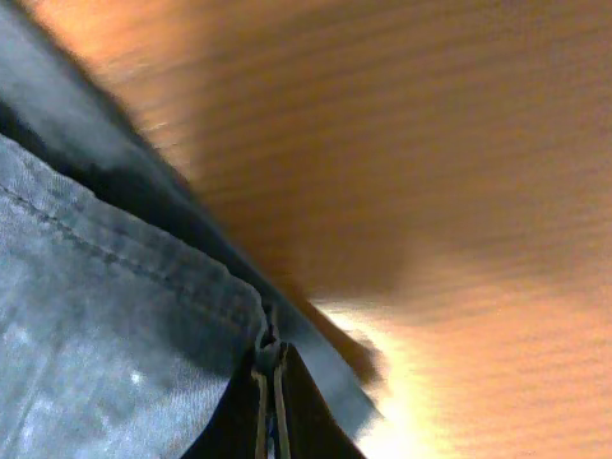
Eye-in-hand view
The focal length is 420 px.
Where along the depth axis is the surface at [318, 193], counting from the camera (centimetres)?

10.0 centimetres

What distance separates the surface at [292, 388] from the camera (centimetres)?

7.5 centimetres

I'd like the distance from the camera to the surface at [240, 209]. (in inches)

4.0 inches

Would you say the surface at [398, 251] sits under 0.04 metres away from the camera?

No

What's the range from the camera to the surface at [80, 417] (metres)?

0.120 metres

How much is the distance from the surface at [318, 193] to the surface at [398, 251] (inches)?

1.0 inches

